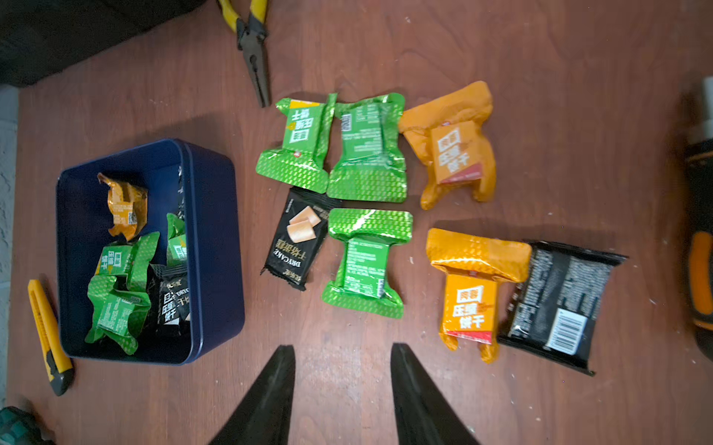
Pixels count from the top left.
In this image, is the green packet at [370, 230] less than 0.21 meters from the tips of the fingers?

Yes

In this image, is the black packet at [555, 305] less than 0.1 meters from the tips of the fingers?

No

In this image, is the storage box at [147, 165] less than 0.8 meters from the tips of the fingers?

Yes

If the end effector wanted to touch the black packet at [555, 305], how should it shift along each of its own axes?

0.135 meters to the right, then 0.032 meters down, then 0.062 meters forward

